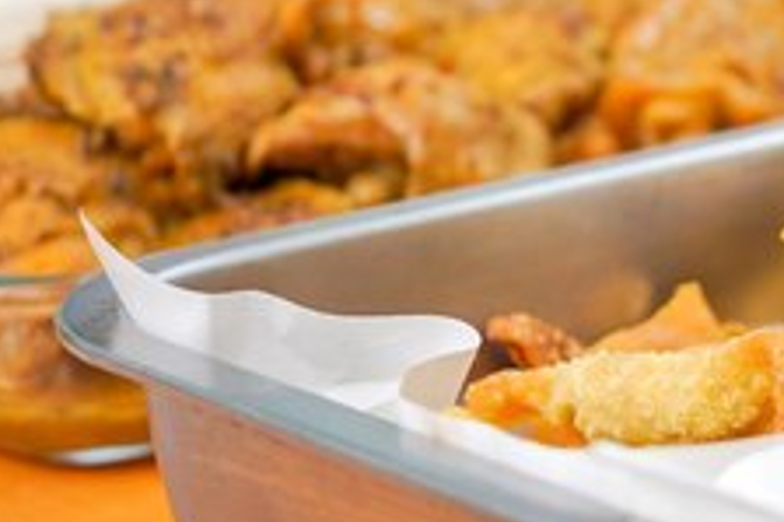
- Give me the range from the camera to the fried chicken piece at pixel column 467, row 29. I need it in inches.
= 36.5
